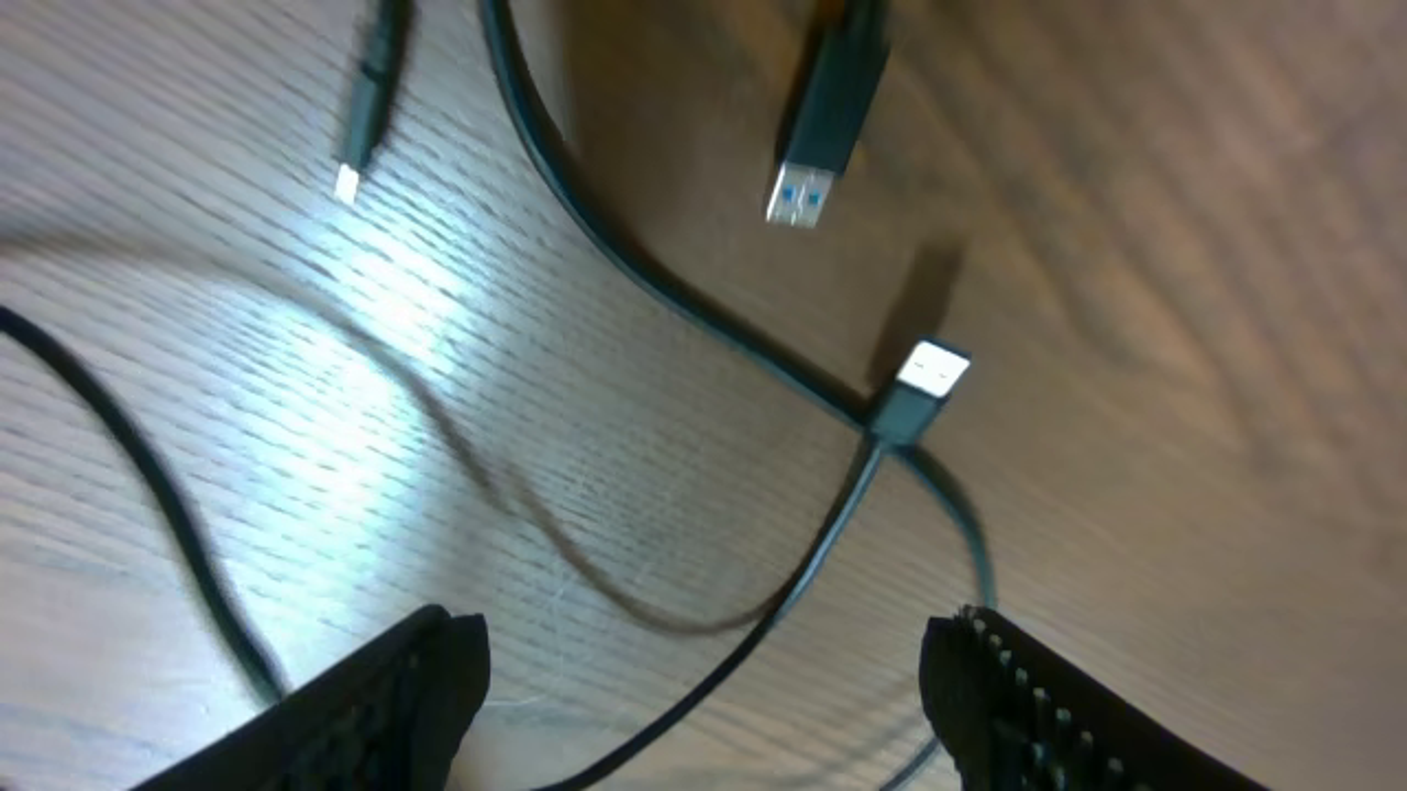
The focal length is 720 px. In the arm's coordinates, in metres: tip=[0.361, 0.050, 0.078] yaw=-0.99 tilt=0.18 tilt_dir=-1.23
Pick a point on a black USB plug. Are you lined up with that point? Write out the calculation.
Black USB plug: at (851, 51)
Spot straight below the gripper: (640, 360)
Offset right in the picture ≈ 0.043 m
Offset up in the picture ≈ 0.067 m
Picture right, in the arm's axes = (cos(yaw), sin(yaw)) = (cos(-0.99), sin(-0.99)) = (0.549, -0.836)
Picture up, in the arm's axes = (-sin(yaw), cos(yaw)) = (0.836, 0.549)
Move = offset right × picture right + offset up × picture up = 0.043 × (0.549, -0.836) + 0.067 × (0.836, 0.549) = (0.080, 0.001) m
Target = tip + move = (0.361, 0.050) + (0.080, 0.001) = (0.441, 0.051) m
Length of the move = √(0.080² + 0.001²) = 0.080 m
Lined up (within 0.02 m)? 0.080 ≥ 0.02, so no
